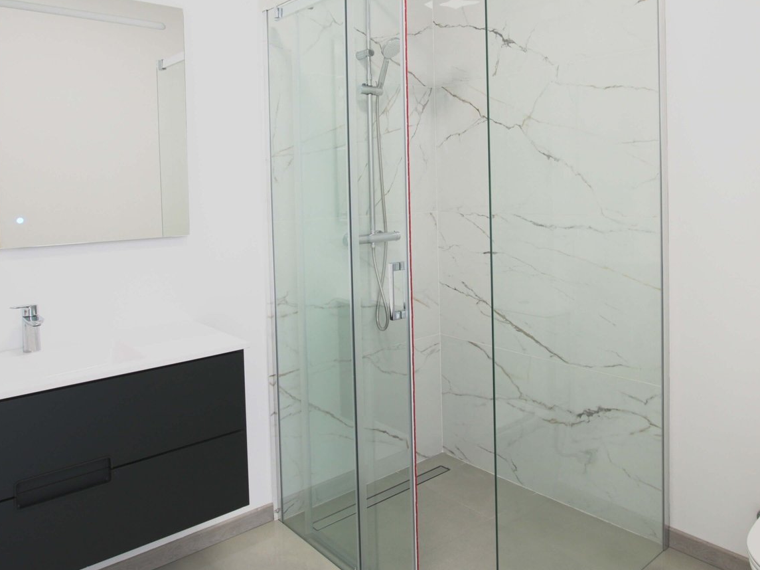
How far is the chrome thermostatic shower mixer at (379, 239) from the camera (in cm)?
218.0
